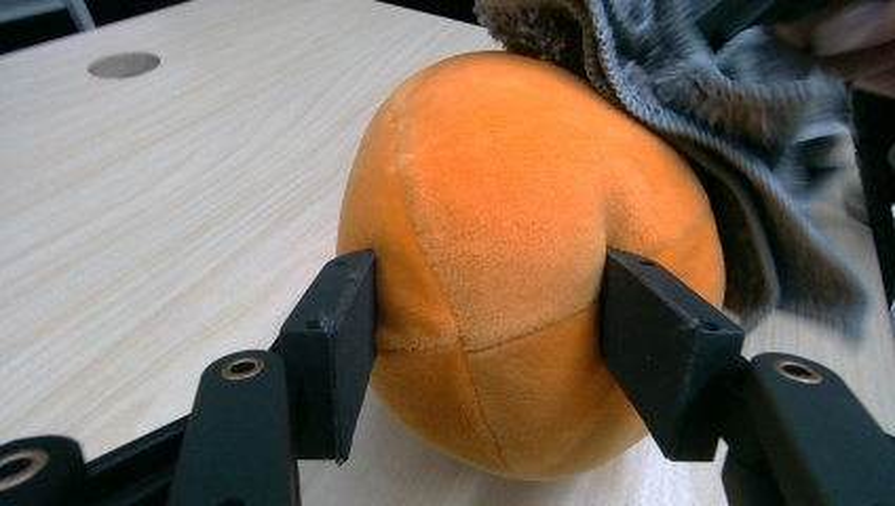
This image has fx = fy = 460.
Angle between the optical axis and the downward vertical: 44°
